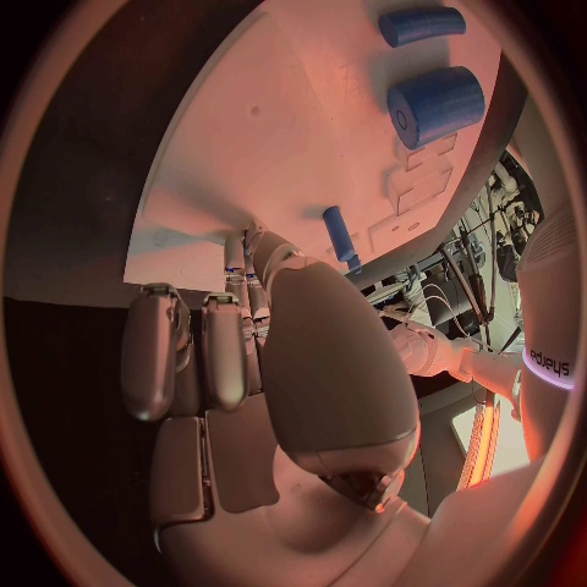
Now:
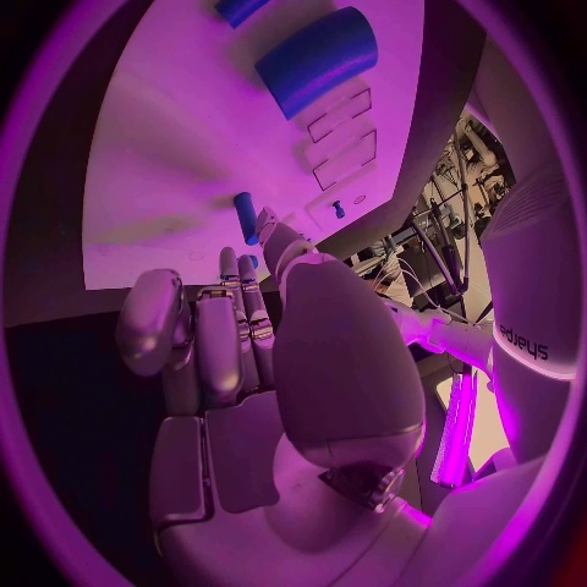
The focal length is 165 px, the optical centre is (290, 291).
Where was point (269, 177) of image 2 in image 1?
[356, 195]
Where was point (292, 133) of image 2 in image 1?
[386, 158]
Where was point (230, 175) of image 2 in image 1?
[327, 183]
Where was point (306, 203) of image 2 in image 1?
[371, 224]
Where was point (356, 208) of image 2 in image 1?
[407, 234]
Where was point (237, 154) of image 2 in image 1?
[342, 164]
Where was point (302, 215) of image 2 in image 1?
[364, 236]
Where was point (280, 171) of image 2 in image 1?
[366, 191]
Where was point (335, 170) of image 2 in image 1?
[412, 199]
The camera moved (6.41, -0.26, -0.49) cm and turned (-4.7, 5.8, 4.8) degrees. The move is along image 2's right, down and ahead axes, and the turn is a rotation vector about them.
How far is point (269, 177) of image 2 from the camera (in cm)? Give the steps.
In image 1: (356, 195)
Lens distortion: too large to triangulate
Estimated depth ≈ 14.9 cm
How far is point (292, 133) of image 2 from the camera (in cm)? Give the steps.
In image 1: (386, 158)
Lens distortion: too large to triangulate
Estimated depth ≈ 11.4 cm
